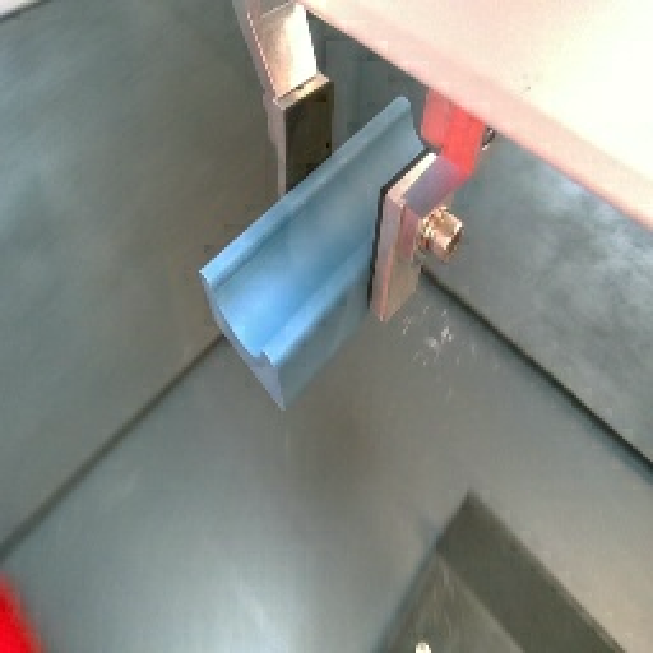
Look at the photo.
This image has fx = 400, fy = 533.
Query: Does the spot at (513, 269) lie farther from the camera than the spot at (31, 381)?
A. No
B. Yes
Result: B
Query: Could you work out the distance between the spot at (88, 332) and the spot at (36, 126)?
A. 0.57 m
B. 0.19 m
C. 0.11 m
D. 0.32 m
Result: C
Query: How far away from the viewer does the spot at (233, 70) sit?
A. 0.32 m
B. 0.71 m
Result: A
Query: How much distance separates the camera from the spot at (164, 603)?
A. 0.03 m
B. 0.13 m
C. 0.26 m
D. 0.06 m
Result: C
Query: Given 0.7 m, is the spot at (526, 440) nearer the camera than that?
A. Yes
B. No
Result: A
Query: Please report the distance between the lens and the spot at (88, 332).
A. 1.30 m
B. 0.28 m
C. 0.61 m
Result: B
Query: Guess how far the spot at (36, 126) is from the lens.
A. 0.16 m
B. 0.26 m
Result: B
